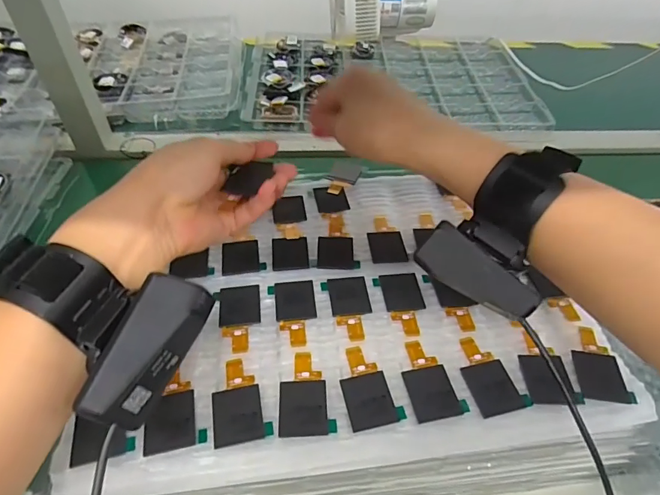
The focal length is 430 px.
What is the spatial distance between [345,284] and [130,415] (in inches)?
6.48

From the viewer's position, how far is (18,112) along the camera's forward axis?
1.886 feet

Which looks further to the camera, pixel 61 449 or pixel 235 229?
pixel 235 229

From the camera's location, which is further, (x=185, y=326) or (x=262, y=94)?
(x=262, y=94)

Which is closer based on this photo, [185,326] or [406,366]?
[185,326]

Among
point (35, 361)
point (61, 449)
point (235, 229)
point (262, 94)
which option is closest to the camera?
point (35, 361)

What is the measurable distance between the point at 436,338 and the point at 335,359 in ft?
0.225

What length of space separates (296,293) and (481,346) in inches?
5.09

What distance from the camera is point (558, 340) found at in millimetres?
291

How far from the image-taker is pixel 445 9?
5.217 ft

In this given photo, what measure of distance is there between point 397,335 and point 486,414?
0.229ft

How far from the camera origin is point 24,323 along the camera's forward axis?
0.612 feet

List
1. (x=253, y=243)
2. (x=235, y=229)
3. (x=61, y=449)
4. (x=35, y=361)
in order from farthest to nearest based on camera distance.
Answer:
1. (x=253, y=243)
2. (x=235, y=229)
3. (x=61, y=449)
4. (x=35, y=361)

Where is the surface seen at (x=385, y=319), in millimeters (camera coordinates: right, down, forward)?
(38, 49, 297)

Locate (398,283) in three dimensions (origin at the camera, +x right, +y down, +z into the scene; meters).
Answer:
(0.050, 0.026, 0.318)

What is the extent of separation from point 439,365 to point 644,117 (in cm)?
86.2

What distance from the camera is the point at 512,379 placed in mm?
267

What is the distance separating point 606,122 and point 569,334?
31.64 inches

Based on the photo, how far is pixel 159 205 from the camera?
24.1cm

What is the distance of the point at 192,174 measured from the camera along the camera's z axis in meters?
0.257

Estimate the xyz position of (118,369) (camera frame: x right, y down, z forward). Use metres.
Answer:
(-0.091, 0.053, 0.188)

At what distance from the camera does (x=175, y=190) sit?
0.248m

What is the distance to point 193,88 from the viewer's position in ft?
2.041
